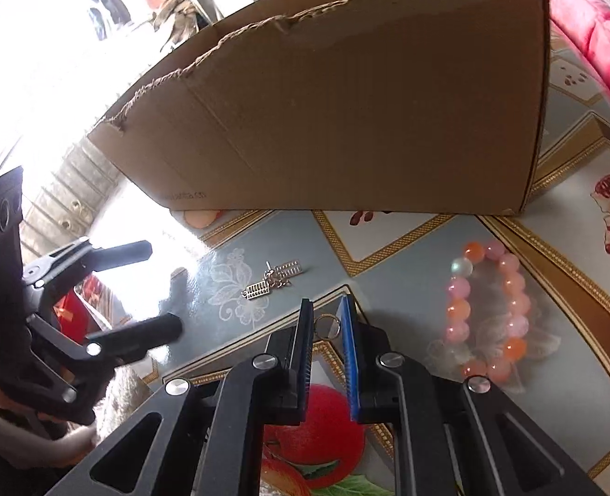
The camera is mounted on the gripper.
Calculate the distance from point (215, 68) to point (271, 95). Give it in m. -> 0.025 m.
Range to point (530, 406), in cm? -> 6.9 cm.
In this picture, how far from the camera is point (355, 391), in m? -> 0.072 m.
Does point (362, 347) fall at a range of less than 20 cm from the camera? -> Yes.
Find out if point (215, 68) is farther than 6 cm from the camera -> Yes.
